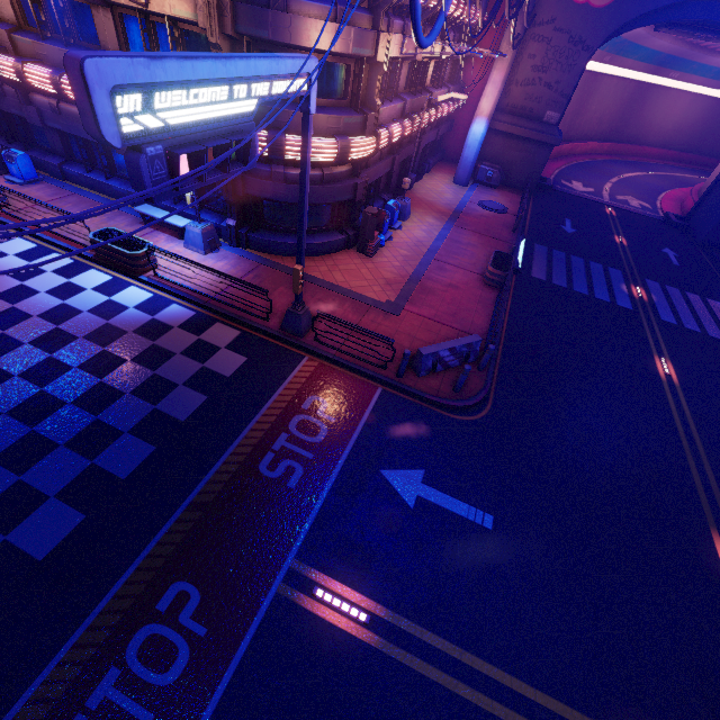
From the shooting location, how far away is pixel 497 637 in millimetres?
7016

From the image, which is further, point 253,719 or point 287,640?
point 287,640

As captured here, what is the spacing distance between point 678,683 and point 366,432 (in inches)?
312

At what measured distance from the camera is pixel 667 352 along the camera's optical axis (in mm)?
15359

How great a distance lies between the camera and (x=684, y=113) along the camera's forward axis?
4800 centimetres

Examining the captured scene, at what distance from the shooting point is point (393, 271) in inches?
637

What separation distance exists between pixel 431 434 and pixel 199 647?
6892 millimetres

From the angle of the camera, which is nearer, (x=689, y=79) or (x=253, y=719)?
(x=253, y=719)

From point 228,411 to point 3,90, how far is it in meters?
18.6

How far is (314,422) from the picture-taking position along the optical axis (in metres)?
9.93

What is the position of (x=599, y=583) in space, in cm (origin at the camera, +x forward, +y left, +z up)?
(805, -535, -500)

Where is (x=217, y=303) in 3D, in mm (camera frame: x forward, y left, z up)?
(12641, 4997, 1995)

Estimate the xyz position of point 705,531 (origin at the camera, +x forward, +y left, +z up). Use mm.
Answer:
(9430, -9061, -4494)

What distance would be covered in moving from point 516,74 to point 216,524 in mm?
32371

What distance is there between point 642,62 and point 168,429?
58.9 m

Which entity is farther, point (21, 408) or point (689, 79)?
point (689, 79)

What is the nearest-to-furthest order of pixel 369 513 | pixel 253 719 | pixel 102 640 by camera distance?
pixel 253 719 → pixel 102 640 → pixel 369 513

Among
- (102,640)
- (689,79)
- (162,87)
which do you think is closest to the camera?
(162,87)

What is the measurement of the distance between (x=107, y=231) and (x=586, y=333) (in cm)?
1958

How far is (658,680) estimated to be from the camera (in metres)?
6.93

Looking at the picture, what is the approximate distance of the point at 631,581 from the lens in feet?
26.9

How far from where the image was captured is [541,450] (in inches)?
413

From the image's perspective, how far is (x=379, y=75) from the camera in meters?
13.0
